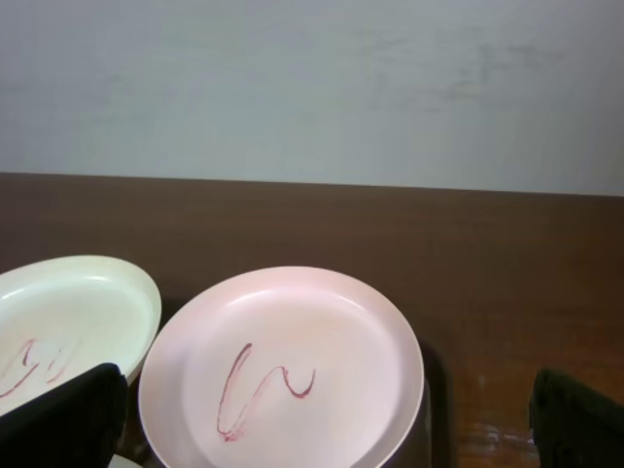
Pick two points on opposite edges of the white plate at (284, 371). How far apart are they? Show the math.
True span ≈ 18.1 cm
Edge pixels: (144, 367), (421, 367)
Span in pixels = 421 - 144 = 277 px
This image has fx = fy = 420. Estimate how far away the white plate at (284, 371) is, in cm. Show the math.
Distance = focal length · true span / span in pixels = 420 · 18.1 / 277 = 27.4 cm
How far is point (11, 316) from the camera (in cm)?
34.1
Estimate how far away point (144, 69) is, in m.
0.532
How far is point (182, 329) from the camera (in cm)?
30.6
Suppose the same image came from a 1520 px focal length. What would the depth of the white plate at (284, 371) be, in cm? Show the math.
Distance = focal length · true span / span in pixels = 1520 · 18.1 / 277 = 99.3 cm
